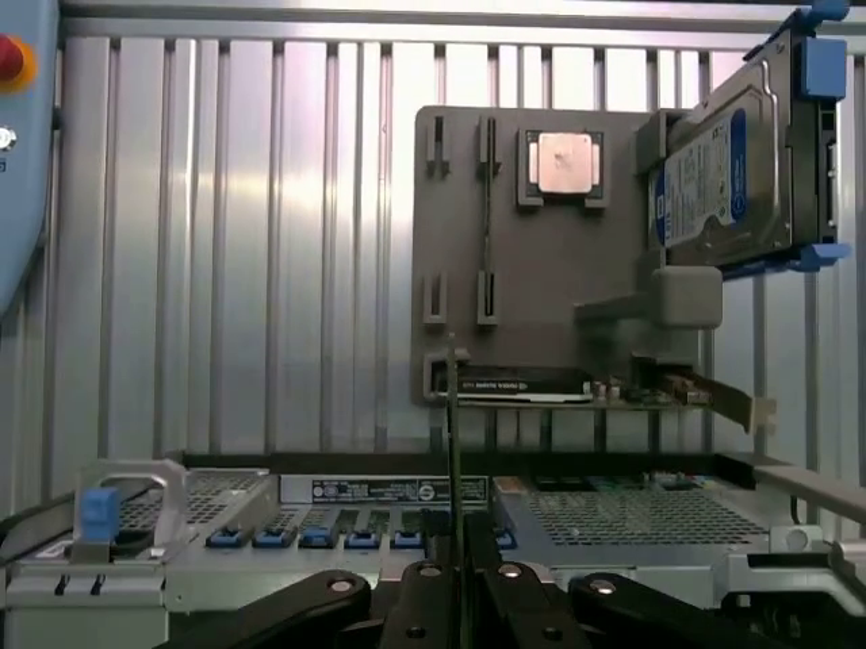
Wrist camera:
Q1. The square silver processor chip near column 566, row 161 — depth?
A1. roughly 37.2 centimetres

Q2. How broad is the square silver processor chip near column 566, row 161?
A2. roughly 4.2 centimetres

